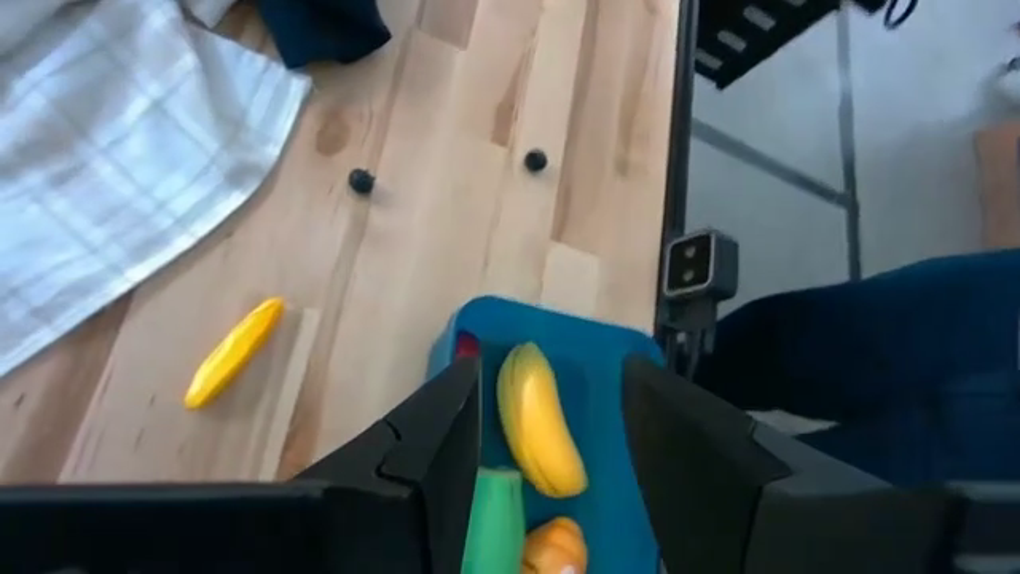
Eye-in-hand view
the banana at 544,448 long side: 3 inches
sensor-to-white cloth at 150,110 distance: 11 inches
